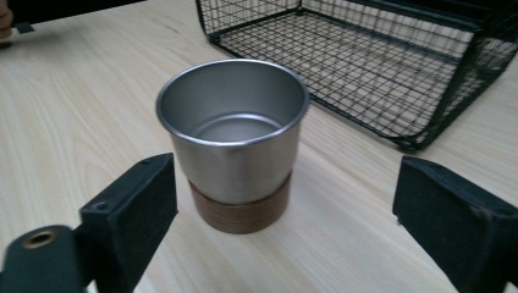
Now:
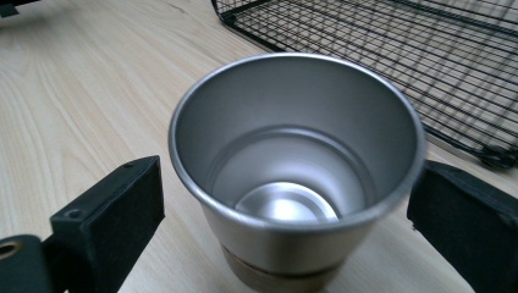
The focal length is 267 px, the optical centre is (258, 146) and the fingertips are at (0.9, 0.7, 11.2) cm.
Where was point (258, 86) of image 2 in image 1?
[219, 81]
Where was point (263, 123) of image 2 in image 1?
[224, 110]
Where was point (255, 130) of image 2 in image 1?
[219, 114]
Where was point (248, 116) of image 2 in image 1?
[214, 104]
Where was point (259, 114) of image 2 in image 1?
[221, 102]
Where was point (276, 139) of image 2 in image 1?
[234, 121]
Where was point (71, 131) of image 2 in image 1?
[80, 123]
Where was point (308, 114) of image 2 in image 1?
[255, 102]
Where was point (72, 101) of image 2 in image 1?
[81, 101]
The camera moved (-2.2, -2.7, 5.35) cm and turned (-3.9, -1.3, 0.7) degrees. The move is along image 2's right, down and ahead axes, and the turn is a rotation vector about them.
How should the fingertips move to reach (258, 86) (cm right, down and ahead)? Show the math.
Match in image 1: (219, 81)
Lens distortion: small
Corrected for the turn = (219, 81) rotated by (3.9, 1.3, -0.7) degrees = (224, 62)
Disparity in x = 224 - 258 = -34 px
Pixels from centre = 224 - 258 = -34 px
Depth = (focal length × move right - pixels from centre × move ahead) / disparity = (267 × (-2.2) - (-34) × 5.35) / (-34) = (-587.4 - (-181.9)) / (-34) = -405.5 / (-34) = 11.9 cm
Right of the camera = (x - centre x) × depth / focal length = (258 - 258) × 11.9 / 267 = 0.0 cm
Down from the camera = (y - centre y) × depth / focal length = (86 - 146) × 11.9 / 267 = -2.7 cm
Offset = (right, down, depth) - fingertips = (0.0, -2.7, 11.9) - (0.9, 0.7, 11.2) = (-0.9, -3.4, 0.7) cm
Between the fingers? no
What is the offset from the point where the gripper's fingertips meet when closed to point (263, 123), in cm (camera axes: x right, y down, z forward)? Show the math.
Match in image 1: (224, 110)
Lens distortion: small
Corrected for the turn = (224, 110) rotated by (3.9, 1.3, -0.7) degrees = (229, 92)
Disparity in x = 229 - 263 = -34 px
Pixels from centre = 229 - 258 = -29 px
Depth = (focal length × move right - pixels from centre × move ahead) / disparity = (267 × (-2.2) - (-29) × 5.35) / (-34) = (-587.4 - (-155.15)) / (-34) = -432.25 / (-34) = 12.7 cm
Right of the camera = (x - centre x) × depth / focal length = (263 - 258) × 12.7 / 267 = 0.2 cm
Down from the camera = (y - centre y) × depth / focal length = (123 - 146) × 12.7 / 267 = -1.1 cm
Offset = (right, down, depth) - fingertips = (0.2, -1.1, 12.7) - (0.9, 0.7, 11.2) = (-0.7, -1.8, 1.5) cm
Between the fingers? no
